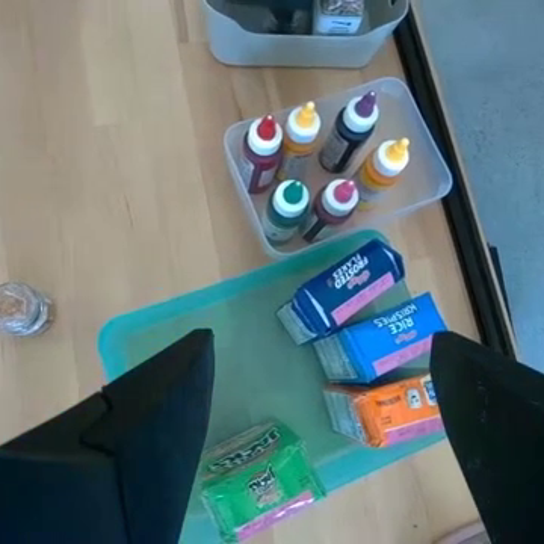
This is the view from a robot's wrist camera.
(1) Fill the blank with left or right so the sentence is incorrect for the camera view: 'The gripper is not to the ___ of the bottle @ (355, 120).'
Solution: Left.
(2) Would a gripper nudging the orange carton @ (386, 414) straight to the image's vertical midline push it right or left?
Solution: Left.
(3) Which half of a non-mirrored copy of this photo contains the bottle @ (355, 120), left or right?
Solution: Right.
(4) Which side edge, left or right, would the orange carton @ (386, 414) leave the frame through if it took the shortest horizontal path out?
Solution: Right.
